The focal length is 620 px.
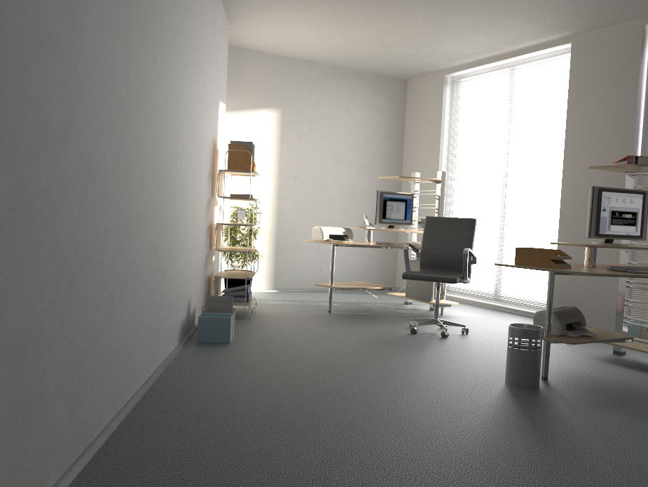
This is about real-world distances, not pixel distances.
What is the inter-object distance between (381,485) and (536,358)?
1866 mm

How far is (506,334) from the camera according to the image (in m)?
5.66

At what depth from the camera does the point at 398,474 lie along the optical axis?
242 cm

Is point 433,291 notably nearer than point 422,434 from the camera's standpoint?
No

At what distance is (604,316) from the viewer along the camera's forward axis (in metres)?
6.03

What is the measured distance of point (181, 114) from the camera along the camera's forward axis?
13.7 ft

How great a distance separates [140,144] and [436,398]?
209 cm

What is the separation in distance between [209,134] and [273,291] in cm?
291

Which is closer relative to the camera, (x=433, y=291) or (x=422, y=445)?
(x=422, y=445)

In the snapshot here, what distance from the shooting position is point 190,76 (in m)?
4.45

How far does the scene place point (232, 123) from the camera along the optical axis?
7.62 meters

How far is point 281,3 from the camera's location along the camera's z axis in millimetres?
5940

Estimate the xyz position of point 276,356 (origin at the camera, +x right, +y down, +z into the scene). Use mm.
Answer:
(-332, 789, 4330)

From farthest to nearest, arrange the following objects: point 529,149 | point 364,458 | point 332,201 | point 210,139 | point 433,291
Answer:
point 332,201
point 529,149
point 433,291
point 210,139
point 364,458

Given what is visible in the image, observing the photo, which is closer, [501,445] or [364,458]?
[364,458]

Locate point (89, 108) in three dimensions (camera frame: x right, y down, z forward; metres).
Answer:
(-0.87, -0.50, 2.33)

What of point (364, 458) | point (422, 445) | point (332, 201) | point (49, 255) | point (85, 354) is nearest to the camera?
point (49, 255)

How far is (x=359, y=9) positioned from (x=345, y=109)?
8.01ft

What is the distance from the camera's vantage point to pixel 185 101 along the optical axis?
4297 millimetres

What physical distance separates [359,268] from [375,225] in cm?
64

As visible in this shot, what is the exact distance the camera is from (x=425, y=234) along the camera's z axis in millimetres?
5882

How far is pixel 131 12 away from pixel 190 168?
1.85 m

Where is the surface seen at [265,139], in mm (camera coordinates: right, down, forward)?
(-730, -1299, 7844)
